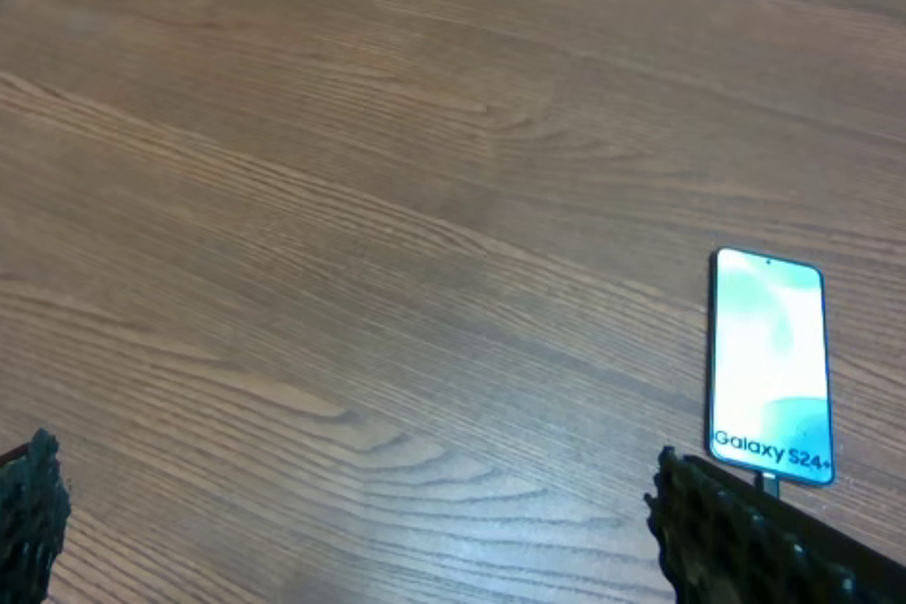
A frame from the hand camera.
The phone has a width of 7.9 cm.
